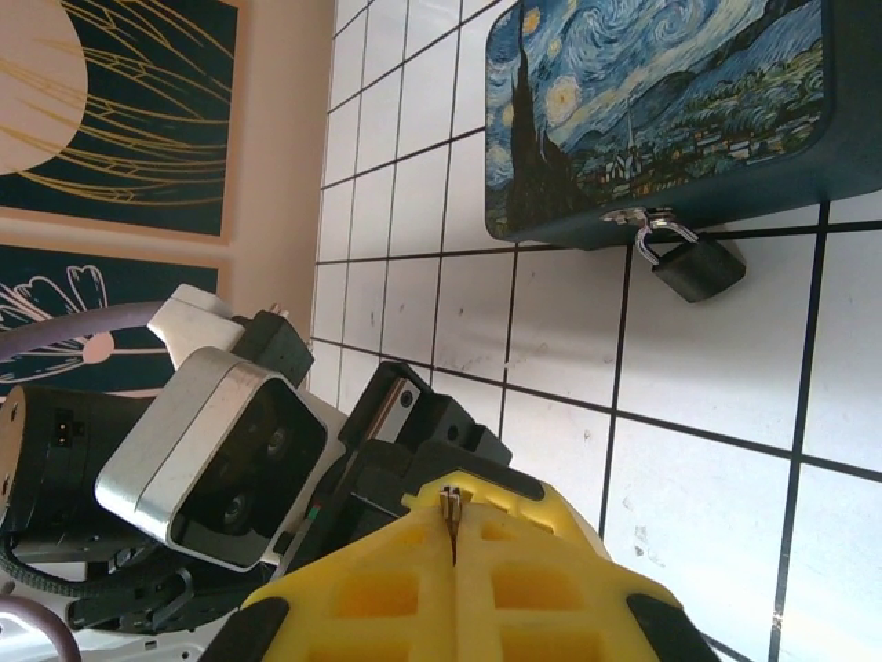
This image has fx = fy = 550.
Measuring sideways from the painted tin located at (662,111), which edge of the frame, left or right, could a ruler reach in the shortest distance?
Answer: right
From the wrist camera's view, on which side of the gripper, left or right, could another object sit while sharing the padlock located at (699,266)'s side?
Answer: right
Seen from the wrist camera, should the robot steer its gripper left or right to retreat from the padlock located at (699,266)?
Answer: left
